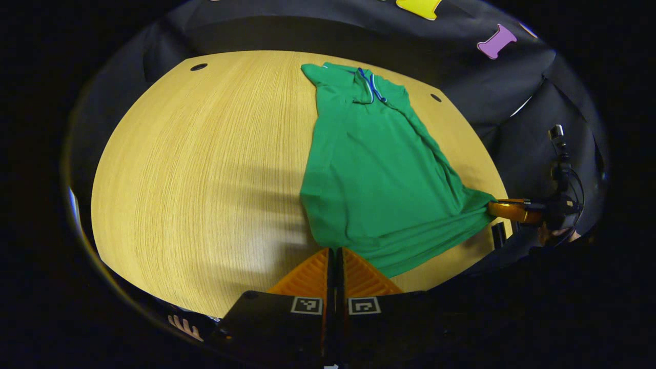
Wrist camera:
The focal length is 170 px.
Would you say the surface at x=275, y=258 or the surface at x=349, y=198 is farther from the camera? -> surface at x=349, y=198
Compute the depth of the surface at x=387, y=284 in camera coordinates. [cm] Leave out the unit. -> 8.2
Do you think the surface at x=278, y=127 or the surface at x=448, y=173 is closer to the camera? -> surface at x=278, y=127
Could you estimate how far the surface at x=436, y=81 is from the camera (cm)? Leave out the unit. -> 41.5
What's the camera's distance to the surface at x=199, y=129 (cm)? Leave out the unit. -> 18.2
Work out how far the surface at x=349, y=198 is from the surface at x=436, y=81. [cm] Leave out the unit. -> 69.2
